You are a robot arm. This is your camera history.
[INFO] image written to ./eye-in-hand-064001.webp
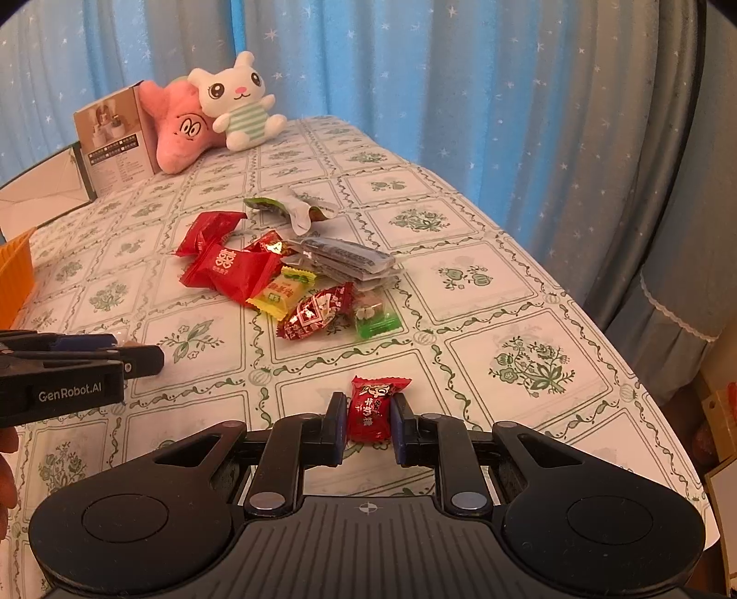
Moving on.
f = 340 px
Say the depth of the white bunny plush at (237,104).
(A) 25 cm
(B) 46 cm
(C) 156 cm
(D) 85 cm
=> (B)
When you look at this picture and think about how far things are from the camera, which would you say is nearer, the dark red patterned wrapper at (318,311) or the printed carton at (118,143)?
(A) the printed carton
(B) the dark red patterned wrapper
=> (B)
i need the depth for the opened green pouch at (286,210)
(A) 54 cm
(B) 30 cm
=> (B)
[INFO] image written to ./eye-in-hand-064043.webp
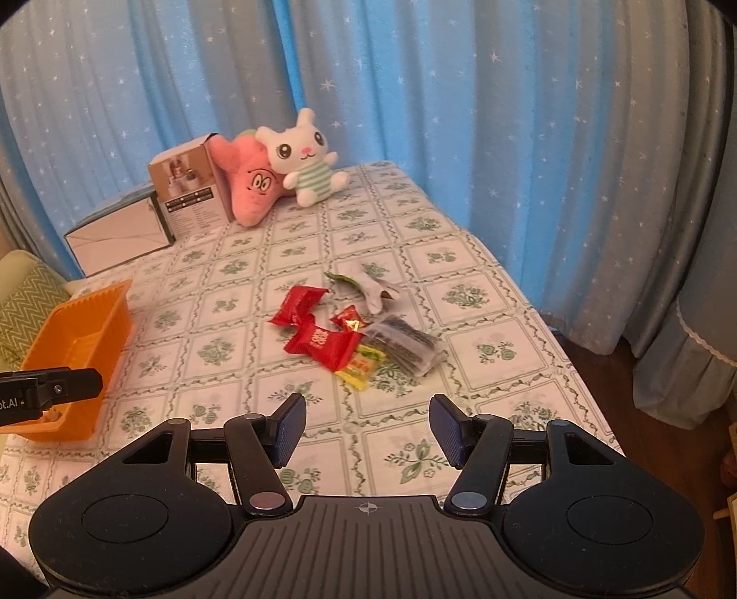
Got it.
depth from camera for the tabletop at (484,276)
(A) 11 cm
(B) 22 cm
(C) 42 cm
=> (C)
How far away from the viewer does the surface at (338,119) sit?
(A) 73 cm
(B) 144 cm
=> (A)
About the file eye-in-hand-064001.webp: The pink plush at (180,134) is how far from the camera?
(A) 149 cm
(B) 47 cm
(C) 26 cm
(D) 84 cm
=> (B)
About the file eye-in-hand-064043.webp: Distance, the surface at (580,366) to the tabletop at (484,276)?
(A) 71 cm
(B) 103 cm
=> (B)
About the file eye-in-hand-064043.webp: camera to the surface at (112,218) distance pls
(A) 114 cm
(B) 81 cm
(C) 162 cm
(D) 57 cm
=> (D)
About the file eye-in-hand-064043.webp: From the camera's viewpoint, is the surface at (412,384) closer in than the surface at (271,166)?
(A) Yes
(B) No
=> (A)
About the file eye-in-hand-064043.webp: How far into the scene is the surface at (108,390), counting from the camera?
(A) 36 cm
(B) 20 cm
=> (A)
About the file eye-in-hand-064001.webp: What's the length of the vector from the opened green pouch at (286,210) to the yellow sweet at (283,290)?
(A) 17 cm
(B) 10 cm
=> (B)
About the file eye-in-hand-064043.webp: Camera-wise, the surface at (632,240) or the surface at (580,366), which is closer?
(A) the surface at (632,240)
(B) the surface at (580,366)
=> (A)
